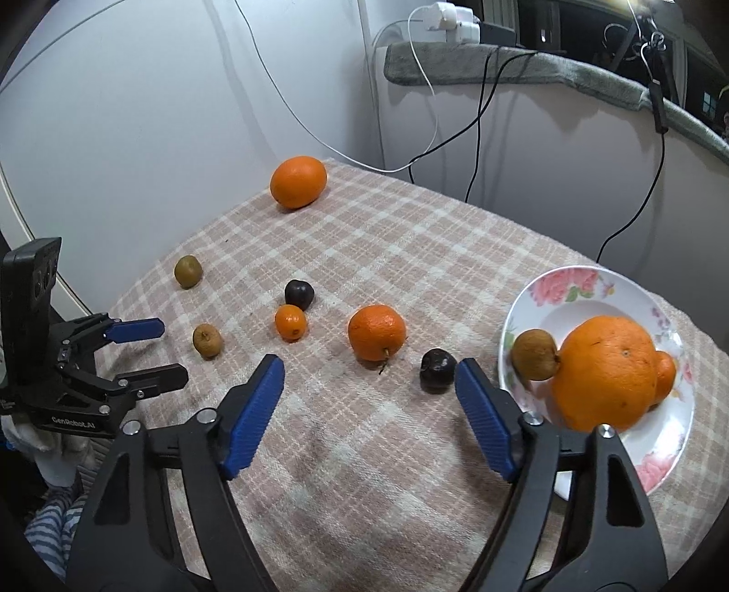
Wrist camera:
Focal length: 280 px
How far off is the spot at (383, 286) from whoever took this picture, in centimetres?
23.2 centimetres
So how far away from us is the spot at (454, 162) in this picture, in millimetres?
444 millimetres
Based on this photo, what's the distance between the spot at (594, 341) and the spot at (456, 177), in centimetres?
42.4 centimetres
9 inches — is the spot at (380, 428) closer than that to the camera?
yes
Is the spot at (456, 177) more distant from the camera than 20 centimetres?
yes
